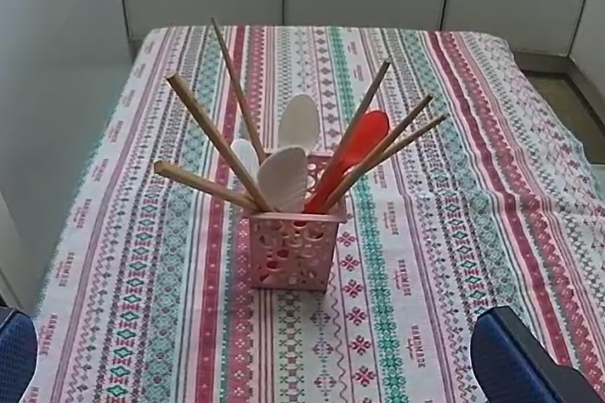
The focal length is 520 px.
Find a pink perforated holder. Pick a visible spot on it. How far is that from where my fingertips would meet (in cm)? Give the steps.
Where the fingertips would meet: pixel (256, 298), depth ~ 13.1 cm
Pink perforated holder: pixel (289, 246), depth ~ 41.5 cm
Forward = object depth - fingertip depth = 41.5 - 13.1 = 28.4 cm
Right of the fingertips ~ 2.6 cm
Down from the fingertips ~ 3.3 cm
Straight-line distance = sqrt(forward**2 + right**2 + down**2) = sqrt(28.4**2 + 2.6**2 + 3.3**2) = 28.7 cm
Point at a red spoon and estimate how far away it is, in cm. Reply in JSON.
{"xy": [374, 123], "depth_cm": 36.6}
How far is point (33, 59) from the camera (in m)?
0.80
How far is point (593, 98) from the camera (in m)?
1.18
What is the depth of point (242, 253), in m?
0.49
